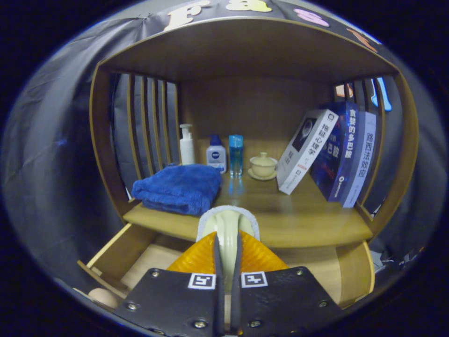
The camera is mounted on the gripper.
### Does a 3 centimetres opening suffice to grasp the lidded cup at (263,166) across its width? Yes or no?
No

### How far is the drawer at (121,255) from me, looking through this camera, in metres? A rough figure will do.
0.23 metres

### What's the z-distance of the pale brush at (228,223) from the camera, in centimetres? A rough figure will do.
14 centimetres

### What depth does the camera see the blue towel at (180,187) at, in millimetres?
288 millimetres

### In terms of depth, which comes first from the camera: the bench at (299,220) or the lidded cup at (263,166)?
The bench

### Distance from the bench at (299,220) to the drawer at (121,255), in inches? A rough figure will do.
16 inches

